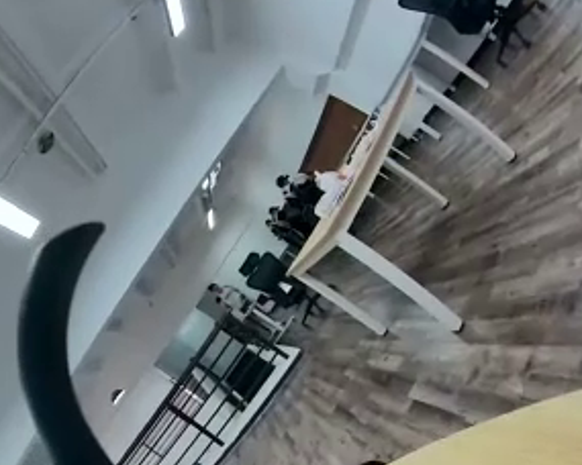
Query: Pick the farther one: the spot at [94, 72] or the spot at [13, 107].
Result: The spot at [94, 72]
Query: State how much farther from the camera the spot at [56, 96] is than the spot at [13, 64].
Result: 1.9 ft
Query: Checking: how far is the spot at [141, 353] from my camera right now?
Result: 15.1 ft
Query: Estimate the camera's range to the spot at [362, 345].
Result: 7.7 ft
Query: Say how far the spot at [56, 96] is from the spot at [141, 353].
Result: 13.7 ft
Query: What distance separates the spot at [309, 368] from the camera?
Result: 9.8 ft
